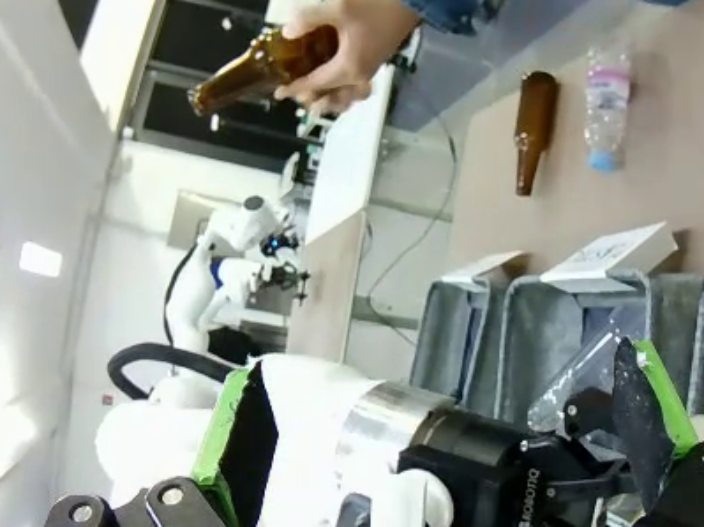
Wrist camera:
[request] I'd like the distance from the camera to pixel (13, 182).
1: 3.3 m
2: 5.2 m
[reply] 1: 3.3 m
[request] Between pixel (524, 356) and pixel (419, 284), how far is it?
1: 3.1 m
2: 1.9 m
[reply] 2: 1.9 m
[request] Which one is more distant from the lens: pixel (46, 71) or pixel (381, 254)?
1: pixel (381, 254)
2: pixel (46, 71)
[reply] 2: pixel (46, 71)
